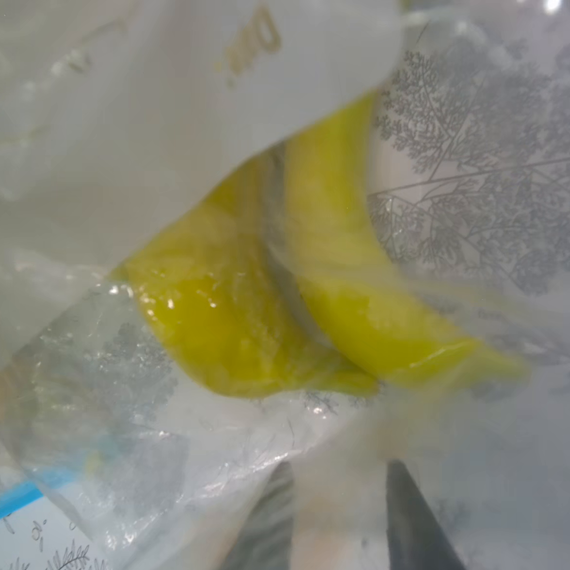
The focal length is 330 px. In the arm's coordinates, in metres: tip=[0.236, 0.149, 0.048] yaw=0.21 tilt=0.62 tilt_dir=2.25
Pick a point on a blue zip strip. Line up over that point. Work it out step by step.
Blue zip strip: at (24, 494)
Where the gripper would land: (366, 434)
Gap right in the image ≈ -0.197 m
Gap up in the image ≈ -0.051 m
Image right, in the arm's axes = (cos(yaw), sin(yaw)) = (cos(0.21), sin(0.21)) = (0.978, 0.208)
Image up, in the arm's axes = (-sin(yaw), cos(yaw)) = (-0.208, 0.978)
Move = gap right × image right + gap up × image up = -0.197 × (0.978, 0.208) + (-0.051) × (-0.208, 0.978) = (-0.182, -0.091) m
Goal = tip + move = (0.236, 0.149) + (-0.182, -0.091) = (0.054, 0.058) m
Distance to move = √((-0.182)² + (-0.091)²) = 0.203 m
Lined up already (within 0.02 m)? 0.203 ≥ 0.02, so no
